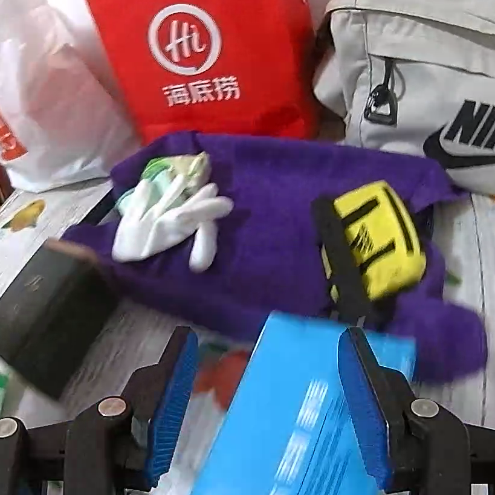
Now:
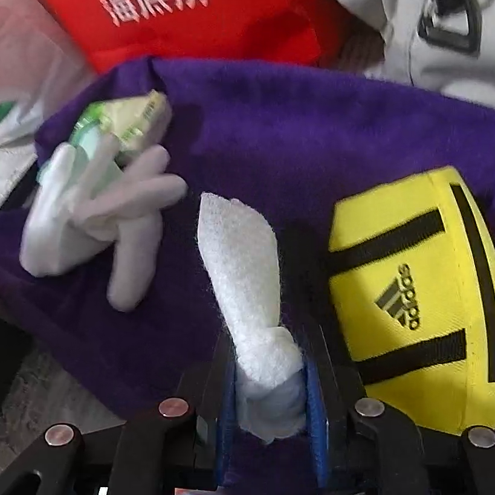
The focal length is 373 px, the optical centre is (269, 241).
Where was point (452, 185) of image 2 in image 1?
[383, 187]
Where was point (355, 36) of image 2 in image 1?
[326, 122]
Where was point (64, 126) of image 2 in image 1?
[133, 171]
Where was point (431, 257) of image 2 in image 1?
[374, 218]
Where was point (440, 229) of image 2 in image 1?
[377, 205]
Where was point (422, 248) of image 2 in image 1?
[369, 215]
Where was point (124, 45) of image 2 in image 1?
[173, 121]
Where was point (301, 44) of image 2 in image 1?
[295, 127]
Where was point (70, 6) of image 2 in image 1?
[136, 88]
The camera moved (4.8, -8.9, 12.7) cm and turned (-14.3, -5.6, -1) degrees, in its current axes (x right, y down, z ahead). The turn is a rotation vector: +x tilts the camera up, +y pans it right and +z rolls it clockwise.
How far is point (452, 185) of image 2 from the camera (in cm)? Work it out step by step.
In image 1: (383, 187)
Lens distortion: too large to triangulate
Depth ≈ 13.3 cm
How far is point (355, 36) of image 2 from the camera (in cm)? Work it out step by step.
In image 1: (326, 122)
Lens distortion: too large to triangulate
Depth ≈ 26.6 cm
